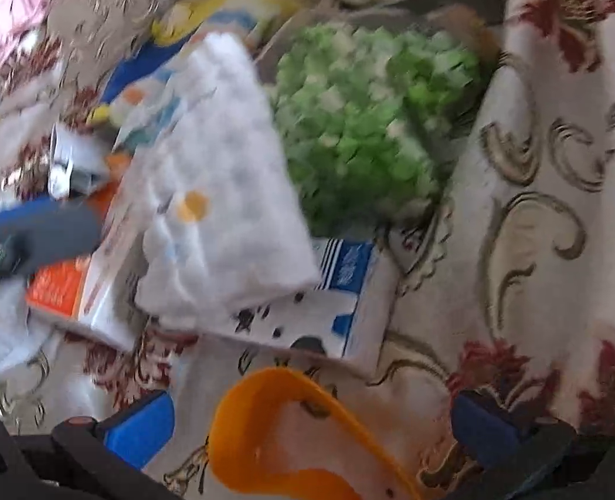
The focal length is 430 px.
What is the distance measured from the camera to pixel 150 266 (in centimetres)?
20.8

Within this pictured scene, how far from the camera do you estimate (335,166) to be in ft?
0.660

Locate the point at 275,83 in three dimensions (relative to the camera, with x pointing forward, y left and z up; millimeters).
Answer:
(238, 18, 96)

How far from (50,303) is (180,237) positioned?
131 millimetres

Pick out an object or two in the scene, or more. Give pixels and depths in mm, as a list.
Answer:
- orange-and-white carton (72, 286): 243 mm

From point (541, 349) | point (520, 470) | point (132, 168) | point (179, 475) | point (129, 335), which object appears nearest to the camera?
point (520, 470)

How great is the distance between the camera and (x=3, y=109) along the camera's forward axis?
0.482m

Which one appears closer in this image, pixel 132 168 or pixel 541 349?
pixel 541 349

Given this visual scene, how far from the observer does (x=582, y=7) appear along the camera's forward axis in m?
0.207

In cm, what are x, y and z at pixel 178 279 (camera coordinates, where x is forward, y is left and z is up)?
(18.6, 5.7, -1.2)

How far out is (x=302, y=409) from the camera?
7.49 inches

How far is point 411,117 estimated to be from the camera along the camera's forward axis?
193 mm

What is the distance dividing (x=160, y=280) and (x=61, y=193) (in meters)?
0.098

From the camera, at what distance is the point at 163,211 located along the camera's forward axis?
188 mm

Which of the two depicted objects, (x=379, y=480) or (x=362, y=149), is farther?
(x=362, y=149)

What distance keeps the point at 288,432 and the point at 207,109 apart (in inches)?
5.78

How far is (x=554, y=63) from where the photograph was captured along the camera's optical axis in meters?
0.193

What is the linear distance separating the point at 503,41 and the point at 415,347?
6.21 inches
